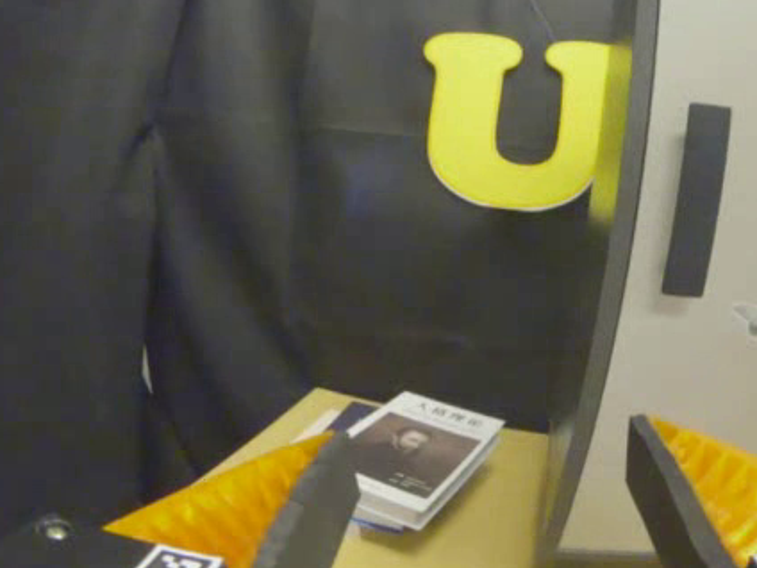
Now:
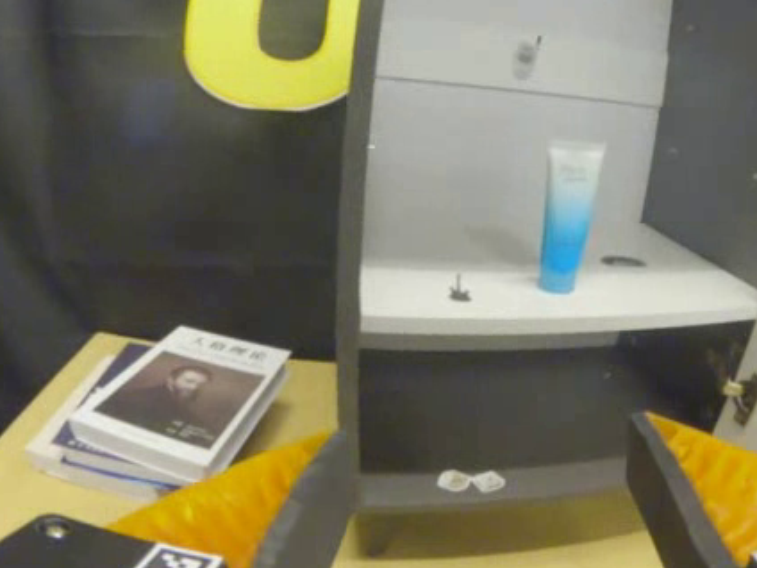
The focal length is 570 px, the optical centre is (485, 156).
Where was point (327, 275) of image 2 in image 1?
[549, 355]
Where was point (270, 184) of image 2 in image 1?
[505, 271]
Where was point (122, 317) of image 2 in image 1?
[344, 377]
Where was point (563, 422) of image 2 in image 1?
hidden
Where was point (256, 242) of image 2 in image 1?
[486, 321]
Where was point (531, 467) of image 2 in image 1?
hidden
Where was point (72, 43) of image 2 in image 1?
[319, 133]
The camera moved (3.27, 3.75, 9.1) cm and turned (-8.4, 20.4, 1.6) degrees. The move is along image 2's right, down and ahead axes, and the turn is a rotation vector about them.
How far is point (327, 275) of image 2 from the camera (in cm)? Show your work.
Same point in image 1: (549, 355)
Lens distortion: too large to triangulate
Depth by eye: about 91.6 cm
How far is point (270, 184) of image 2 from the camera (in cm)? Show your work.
Same point in image 1: (505, 271)
Lens distortion: too large to triangulate
Depth by eye: about 87.0 cm
